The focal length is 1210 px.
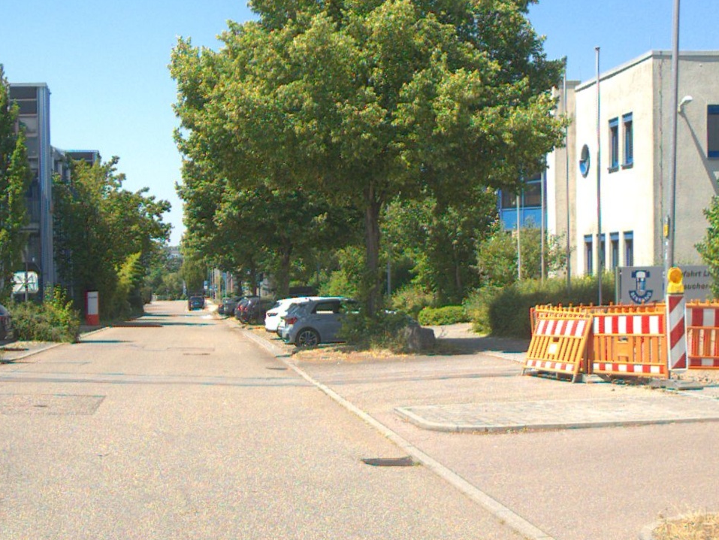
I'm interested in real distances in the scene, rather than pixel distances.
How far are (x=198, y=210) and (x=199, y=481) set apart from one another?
50.7 metres

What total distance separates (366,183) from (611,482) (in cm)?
2127

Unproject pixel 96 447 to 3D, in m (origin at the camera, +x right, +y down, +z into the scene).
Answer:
(-2.77, 1.78, 12.58)

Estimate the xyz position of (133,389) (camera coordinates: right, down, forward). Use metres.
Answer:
(-3.93, 1.98, 20.90)

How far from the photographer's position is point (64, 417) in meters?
15.8

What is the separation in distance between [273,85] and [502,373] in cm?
1042

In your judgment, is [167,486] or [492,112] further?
[492,112]

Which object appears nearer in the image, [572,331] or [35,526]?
[35,526]

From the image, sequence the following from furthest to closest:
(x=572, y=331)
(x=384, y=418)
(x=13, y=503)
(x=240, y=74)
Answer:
(x=240, y=74) → (x=572, y=331) → (x=384, y=418) → (x=13, y=503)

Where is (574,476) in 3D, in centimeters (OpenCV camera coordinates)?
(185, 169, 1054)

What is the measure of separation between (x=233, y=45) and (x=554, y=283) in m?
12.4

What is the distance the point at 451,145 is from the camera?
28539 mm

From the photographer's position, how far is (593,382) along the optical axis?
1959 cm

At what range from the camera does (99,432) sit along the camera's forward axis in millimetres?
14073

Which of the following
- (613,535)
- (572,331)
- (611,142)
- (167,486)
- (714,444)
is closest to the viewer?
(613,535)

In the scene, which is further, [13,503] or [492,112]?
[492,112]

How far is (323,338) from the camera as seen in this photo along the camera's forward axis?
1364 inches

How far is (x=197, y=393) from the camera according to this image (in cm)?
2021

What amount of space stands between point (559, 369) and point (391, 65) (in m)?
10.8

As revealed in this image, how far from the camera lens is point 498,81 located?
1243 inches

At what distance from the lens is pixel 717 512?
816cm

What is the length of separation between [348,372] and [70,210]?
164 ft

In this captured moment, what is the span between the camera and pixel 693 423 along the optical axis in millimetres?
13865
